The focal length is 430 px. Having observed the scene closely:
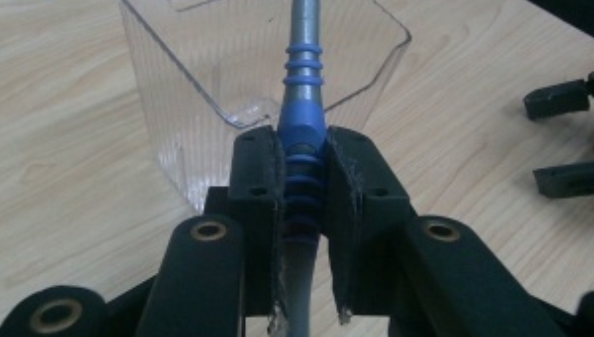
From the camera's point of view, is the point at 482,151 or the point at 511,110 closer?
the point at 482,151

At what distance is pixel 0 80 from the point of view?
0.910 feet

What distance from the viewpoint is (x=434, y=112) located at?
0.34 m

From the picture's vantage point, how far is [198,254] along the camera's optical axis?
6.6cm

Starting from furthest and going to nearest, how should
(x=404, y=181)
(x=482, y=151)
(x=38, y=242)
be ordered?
(x=482, y=151) > (x=404, y=181) > (x=38, y=242)

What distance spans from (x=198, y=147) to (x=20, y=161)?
0.13m

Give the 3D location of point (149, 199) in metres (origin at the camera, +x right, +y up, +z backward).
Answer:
(-0.086, -0.018, -0.245)

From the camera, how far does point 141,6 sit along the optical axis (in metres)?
0.19

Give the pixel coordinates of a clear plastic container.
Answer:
(185, 100)

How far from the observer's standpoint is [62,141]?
0.26 meters

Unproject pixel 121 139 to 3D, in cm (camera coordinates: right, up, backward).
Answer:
(-11.2, 1.8, -26.6)

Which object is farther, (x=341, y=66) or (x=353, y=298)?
(x=341, y=66)

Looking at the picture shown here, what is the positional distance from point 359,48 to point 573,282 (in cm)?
18.8

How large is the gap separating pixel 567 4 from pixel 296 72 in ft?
4.36

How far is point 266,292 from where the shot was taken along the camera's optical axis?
8.0 centimetres

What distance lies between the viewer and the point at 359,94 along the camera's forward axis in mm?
208

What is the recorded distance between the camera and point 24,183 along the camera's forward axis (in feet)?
0.77

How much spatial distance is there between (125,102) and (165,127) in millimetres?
97

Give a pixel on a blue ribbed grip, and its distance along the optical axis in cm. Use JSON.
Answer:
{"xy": [301, 62], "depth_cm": 10.3}
